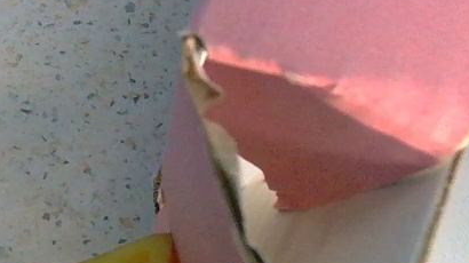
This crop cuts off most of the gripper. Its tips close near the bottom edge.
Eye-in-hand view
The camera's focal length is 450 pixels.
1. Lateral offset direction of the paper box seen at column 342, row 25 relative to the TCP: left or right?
Right
